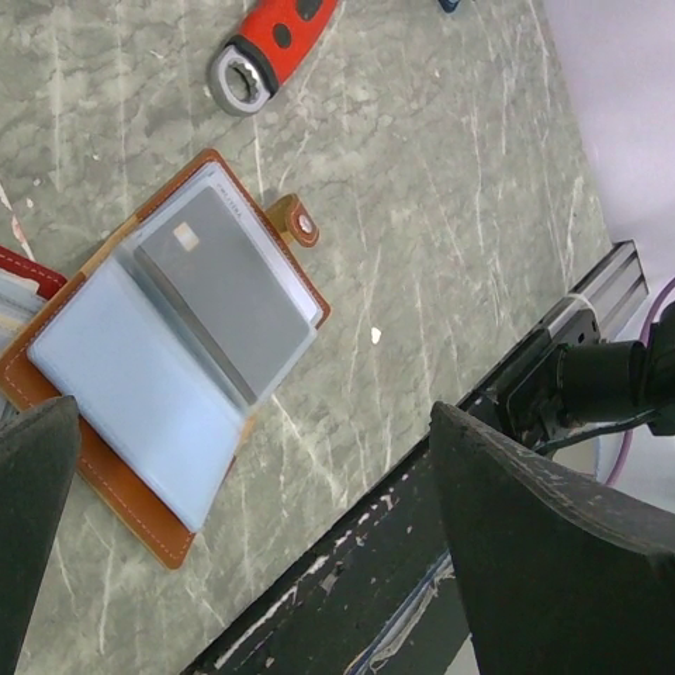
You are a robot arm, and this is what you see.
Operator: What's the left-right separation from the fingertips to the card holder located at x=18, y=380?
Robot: 7.5 centimeters left, approximately.
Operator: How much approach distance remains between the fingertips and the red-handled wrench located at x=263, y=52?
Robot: Roughly 22.0 centimeters.
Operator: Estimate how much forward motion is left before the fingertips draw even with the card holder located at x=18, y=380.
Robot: That'd be 2.8 centimeters.
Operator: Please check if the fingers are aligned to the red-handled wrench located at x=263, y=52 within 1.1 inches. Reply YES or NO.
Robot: YES
